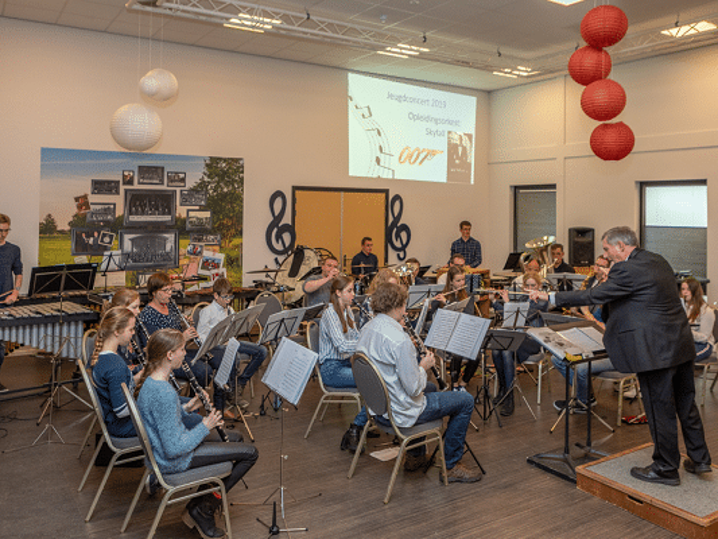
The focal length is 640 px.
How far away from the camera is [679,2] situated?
793 centimetres

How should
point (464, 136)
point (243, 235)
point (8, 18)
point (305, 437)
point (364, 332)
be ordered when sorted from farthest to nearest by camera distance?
point (464, 136) → point (243, 235) → point (8, 18) → point (305, 437) → point (364, 332)

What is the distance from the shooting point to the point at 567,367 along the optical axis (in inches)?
178

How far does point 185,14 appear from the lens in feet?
24.7

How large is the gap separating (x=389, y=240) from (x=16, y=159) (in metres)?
6.10

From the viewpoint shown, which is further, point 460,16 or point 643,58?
point 643,58

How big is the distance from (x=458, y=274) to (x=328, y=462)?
3008 millimetres

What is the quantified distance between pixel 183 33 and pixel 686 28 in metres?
6.76

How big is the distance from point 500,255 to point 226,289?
8.14m

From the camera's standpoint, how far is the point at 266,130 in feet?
33.5

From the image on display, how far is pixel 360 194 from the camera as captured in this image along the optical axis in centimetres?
1129

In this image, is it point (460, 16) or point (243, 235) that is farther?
point (243, 235)

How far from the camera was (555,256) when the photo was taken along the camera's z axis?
1012cm

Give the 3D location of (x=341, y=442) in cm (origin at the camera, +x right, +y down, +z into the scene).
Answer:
(-14, 141, 520)

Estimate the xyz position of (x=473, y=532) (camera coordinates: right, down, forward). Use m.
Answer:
(0.68, 1.56, 3.79)

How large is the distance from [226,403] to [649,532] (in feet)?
12.3

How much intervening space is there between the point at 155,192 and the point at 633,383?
6.77m

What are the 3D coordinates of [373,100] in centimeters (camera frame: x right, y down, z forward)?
(26, -299, 1131)

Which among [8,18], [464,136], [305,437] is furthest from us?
[464,136]

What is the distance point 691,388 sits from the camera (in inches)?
167

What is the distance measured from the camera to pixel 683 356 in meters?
4.10

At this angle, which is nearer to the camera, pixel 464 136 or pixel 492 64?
pixel 492 64

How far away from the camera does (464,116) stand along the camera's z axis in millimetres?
12498
